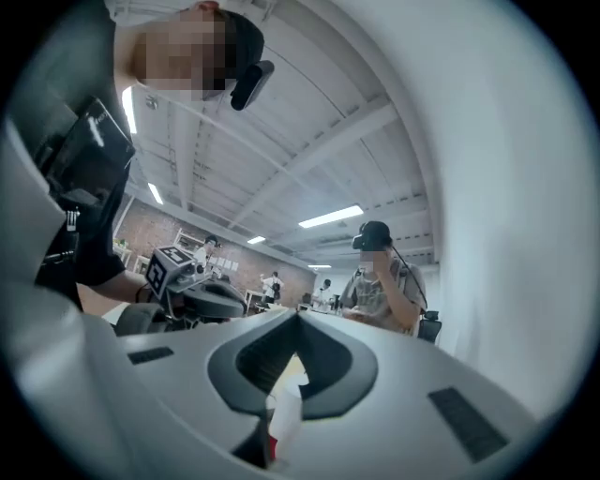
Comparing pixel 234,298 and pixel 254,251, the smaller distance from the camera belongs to pixel 234,298.
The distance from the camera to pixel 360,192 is 237cm.
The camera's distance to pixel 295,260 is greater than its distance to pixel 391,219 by 281cm.
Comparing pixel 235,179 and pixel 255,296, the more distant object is pixel 255,296.
